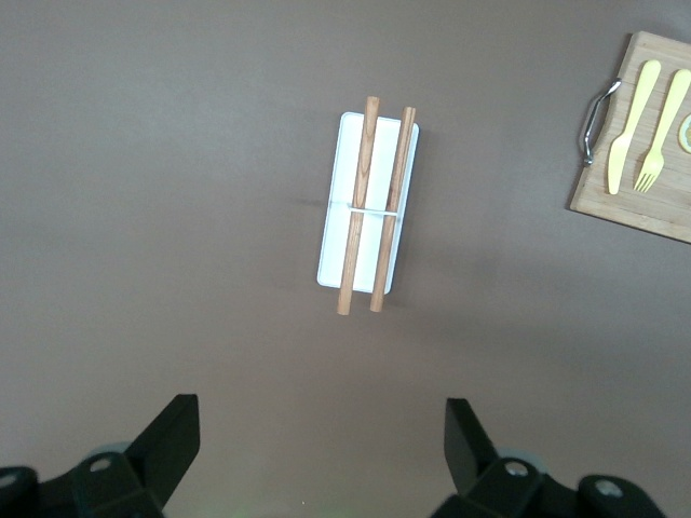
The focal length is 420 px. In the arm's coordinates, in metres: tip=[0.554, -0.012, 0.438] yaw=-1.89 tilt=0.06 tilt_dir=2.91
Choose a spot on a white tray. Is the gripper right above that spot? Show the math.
White tray: at (337, 223)
Spot straight below the gripper: (338, 276)
Offset right in the image: about -0.002 m
Offset up in the image: about 0.055 m
Image right, in the arm's axes = (cos(yaw), sin(yaw)) = (cos(-1.89), sin(-1.89)) = (-0.314, -0.949)
Image up, in the arm's axes = (-sin(yaw), cos(yaw)) = (0.949, -0.314)
Move = offset right * image right + offset up * image up = -0.002 * (-0.314, -0.949) + 0.055 * (0.949, -0.314) = (0.053, -0.015) m
Goal = tip + move = (0.554, -0.012) + (0.053, -0.015) = (0.607, -0.027) m
Length of the move = sqrt(0.053^2 + (-0.015)^2) = 0.055 m
Lined up (within 0.02 m)? 0.055 >= 0.02, so no
